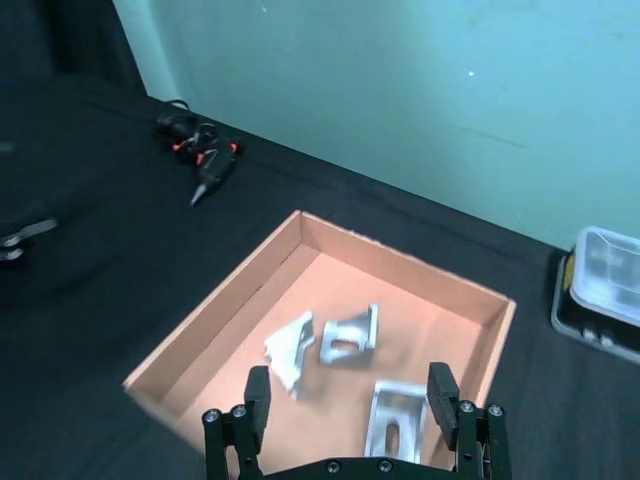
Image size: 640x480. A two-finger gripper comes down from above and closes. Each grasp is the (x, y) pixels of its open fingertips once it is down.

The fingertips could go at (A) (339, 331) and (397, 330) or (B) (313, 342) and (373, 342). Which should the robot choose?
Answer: A

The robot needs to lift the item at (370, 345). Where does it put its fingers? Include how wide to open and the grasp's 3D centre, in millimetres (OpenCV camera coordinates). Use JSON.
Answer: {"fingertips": [[341, 341], [392, 317]], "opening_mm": 49, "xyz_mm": [39, 71, 317]}

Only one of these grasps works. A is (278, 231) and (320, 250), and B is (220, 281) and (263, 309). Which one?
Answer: B

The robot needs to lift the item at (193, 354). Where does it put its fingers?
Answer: [[205, 294], [255, 320]]

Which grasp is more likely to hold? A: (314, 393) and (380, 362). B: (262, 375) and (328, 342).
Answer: B

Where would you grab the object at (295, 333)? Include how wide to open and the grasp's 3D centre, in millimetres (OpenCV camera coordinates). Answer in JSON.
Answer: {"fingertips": [[255, 352], [319, 365]], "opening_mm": 50, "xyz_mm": [-24, 89, 296]}

